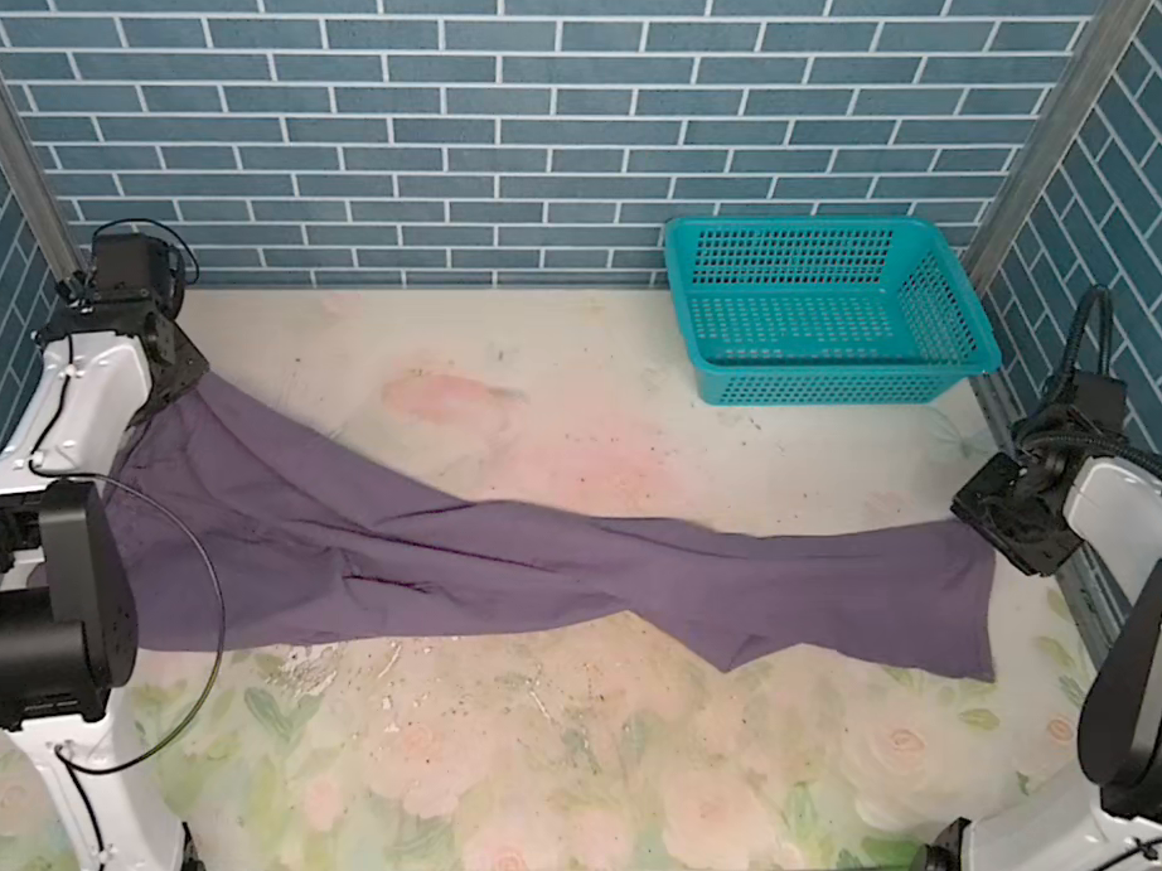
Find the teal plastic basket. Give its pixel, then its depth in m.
(763, 311), 1.216 m
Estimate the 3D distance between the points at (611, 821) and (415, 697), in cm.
21.1
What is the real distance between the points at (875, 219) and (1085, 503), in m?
0.610
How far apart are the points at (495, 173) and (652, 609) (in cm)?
54.4
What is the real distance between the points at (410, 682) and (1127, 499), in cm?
61.5
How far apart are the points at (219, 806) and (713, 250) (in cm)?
84.3
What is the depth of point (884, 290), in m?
1.222
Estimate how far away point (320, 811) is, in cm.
82.8
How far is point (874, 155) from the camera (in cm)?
110.6
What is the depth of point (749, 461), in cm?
107.8
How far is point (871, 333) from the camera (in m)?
1.194
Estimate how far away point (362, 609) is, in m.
0.887
